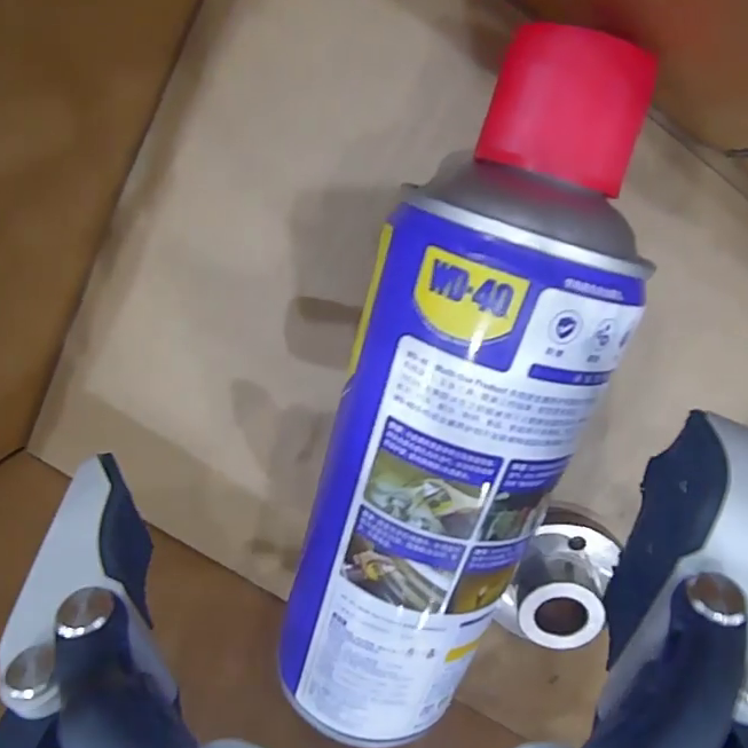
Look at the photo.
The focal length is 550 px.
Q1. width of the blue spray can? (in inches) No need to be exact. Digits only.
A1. 2

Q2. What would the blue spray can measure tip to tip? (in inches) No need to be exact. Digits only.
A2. 8

